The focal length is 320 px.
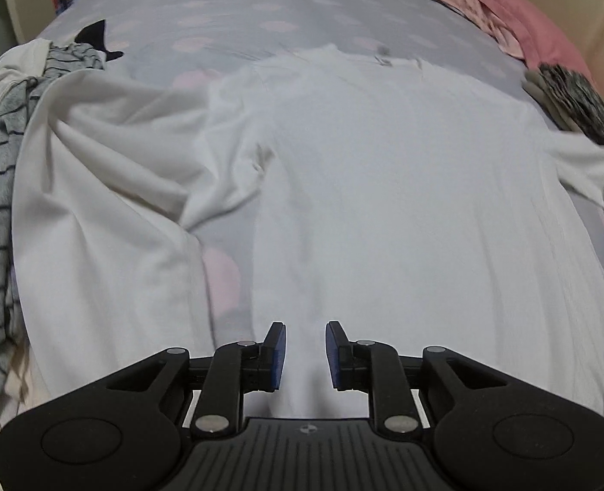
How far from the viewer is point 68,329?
0.143 metres

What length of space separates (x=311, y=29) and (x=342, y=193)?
1.373 feet

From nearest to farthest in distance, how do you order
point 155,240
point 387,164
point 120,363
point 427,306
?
point 120,363 → point 155,240 → point 427,306 → point 387,164

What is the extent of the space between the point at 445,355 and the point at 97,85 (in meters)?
0.279

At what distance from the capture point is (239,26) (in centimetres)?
49.3

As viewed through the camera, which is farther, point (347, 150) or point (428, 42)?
point (428, 42)

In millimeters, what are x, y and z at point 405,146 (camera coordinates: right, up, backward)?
(117, 113, -343)

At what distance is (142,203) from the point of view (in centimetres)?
20.6

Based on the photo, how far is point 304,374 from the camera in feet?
0.686

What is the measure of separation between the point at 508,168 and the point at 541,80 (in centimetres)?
37.6

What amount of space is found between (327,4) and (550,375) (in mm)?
836

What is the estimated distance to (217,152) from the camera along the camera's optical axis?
30.5 cm

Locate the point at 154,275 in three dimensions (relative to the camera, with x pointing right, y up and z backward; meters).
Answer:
(-0.096, -0.019, -0.194)

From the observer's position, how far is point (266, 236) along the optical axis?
0.258 m

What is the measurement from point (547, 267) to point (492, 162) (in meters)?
0.157

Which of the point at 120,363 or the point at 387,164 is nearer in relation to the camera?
the point at 120,363

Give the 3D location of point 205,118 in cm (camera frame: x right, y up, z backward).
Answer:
(-11.0, 14.4, -33.3)

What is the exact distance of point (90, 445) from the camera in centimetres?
4.4

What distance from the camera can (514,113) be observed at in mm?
447

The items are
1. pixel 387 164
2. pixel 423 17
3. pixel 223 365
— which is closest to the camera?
pixel 223 365

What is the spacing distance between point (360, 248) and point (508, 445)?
0.223 m

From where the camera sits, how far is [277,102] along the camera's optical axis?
0.361 metres

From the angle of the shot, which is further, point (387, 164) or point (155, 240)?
point (387, 164)
